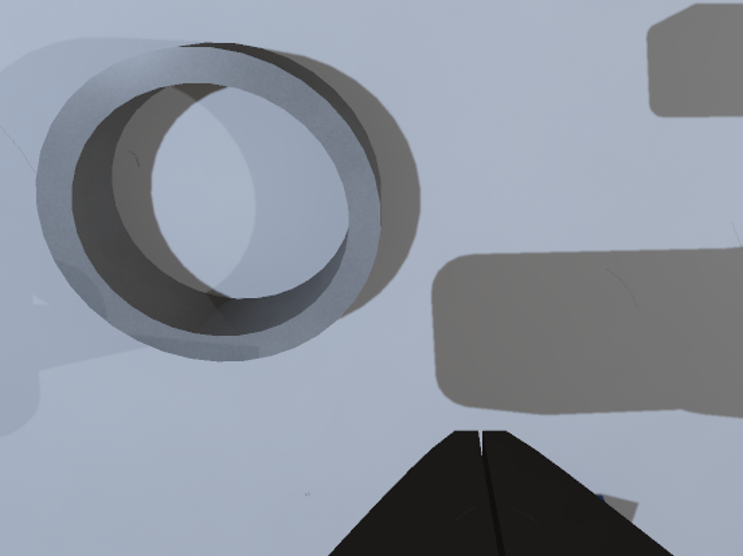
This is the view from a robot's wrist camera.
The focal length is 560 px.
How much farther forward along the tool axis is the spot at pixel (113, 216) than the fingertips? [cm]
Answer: 5.4 centimetres.
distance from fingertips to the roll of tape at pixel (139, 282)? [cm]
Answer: 11.6 centimetres.
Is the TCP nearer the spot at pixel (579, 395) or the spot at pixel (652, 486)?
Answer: The spot at pixel (579, 395).
